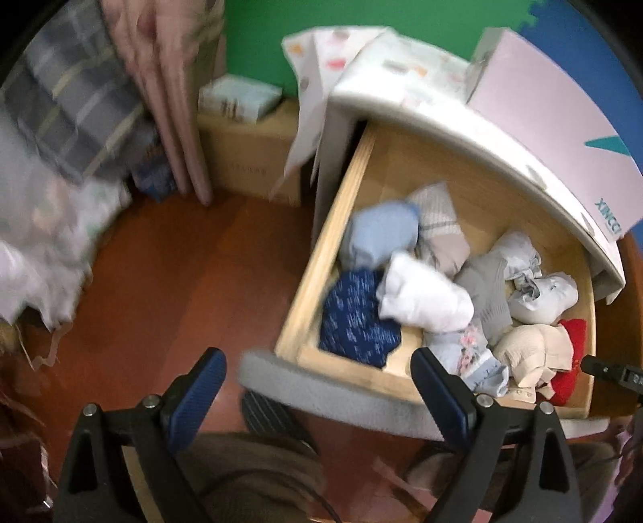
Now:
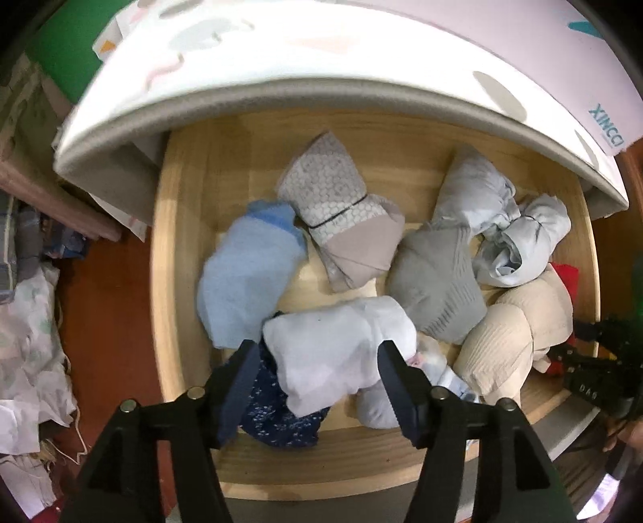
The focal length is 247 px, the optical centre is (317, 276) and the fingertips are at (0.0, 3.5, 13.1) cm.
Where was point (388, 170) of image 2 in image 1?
[466, 223]
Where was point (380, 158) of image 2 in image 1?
[463, 215]
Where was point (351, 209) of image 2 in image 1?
[448, 225]
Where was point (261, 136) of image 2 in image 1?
[395, 169]
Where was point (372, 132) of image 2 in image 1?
[463, 200]
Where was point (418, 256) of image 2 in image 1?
[475, 270]
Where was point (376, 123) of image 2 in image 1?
[466, 196]
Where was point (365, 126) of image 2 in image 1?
[460, 195]
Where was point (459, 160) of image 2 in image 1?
[510, 231]
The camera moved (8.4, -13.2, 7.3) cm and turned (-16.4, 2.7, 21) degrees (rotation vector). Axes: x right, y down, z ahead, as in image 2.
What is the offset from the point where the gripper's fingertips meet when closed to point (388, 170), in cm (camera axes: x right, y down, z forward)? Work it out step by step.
Match in image 1: (466, 223)
Lens distortion: too large to triangulate
Depth ≈ 19.0 cm
Right of the camera ≈ 6.0 cm
Down from the camera ≈ -9.0 cm
Offset = (right, down, depth) - fingertips = (6.0, -9.0, 19.0) - (0.0, 3.5, 13.1) = (6.0, -12.5, 5.9) cm
Would the fingertips close on that exact spot? no
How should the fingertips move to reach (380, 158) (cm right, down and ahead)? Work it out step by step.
Match in image 1: (463, 215)
Lens distortion: too large to triangulate
Depth ≈ 19.0 cm
Right of the camera ≈ 5.4 cm
Down from the camera ≈ -10.1 cm
Offset = (right, down, depth) - fingertips = (5.4, -10.1, 19.0) - (0.0, 3.5, 13.1) = (5.4, -13.6, 5.9) cm
Would the fingertips close on that exact spot? no
